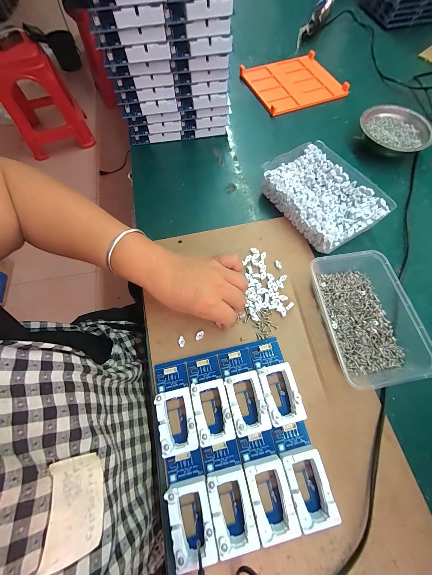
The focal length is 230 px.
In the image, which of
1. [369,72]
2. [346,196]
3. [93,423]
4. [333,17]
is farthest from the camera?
[333,17]

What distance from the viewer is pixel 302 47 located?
58.7cm

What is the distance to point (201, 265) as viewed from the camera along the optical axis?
0.261m

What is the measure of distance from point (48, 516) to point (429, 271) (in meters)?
0.506

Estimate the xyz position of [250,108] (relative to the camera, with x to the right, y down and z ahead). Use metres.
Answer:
(0.076, -0.388, 0.491)

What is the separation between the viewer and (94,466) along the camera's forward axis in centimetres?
17.9

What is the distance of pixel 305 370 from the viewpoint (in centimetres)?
29.0

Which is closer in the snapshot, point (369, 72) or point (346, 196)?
point (346, 196)

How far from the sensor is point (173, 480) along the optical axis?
0.798 feet

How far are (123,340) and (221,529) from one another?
263 mm

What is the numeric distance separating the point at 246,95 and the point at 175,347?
56.9cm

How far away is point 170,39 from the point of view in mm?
314

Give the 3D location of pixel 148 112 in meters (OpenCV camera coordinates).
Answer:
(-0.119, -0.308, 0.398)

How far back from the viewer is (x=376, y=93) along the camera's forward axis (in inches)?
19.88

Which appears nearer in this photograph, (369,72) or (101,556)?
(101,556)

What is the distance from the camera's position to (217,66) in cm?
35.1

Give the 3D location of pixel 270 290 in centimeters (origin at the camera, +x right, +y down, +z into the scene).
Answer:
(7.9, 0.4, 32.5)

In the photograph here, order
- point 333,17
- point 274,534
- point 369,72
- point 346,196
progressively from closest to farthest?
point 274,534, point 346,196, point 369,72, point 333,17

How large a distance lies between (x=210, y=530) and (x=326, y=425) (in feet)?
0.524

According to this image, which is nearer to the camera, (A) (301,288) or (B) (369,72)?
(A) (301,288)

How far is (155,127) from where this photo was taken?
0.424 m

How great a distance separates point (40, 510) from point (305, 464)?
24.4 centimetres

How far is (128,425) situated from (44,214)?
0.829 feet
